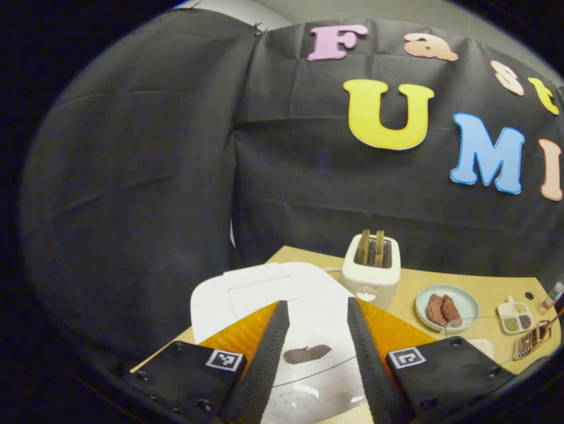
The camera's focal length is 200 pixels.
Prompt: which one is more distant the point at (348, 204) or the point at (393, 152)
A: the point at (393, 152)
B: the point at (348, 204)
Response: B

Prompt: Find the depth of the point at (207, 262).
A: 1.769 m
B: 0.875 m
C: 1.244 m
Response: B

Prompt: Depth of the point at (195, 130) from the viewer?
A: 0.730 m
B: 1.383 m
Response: A

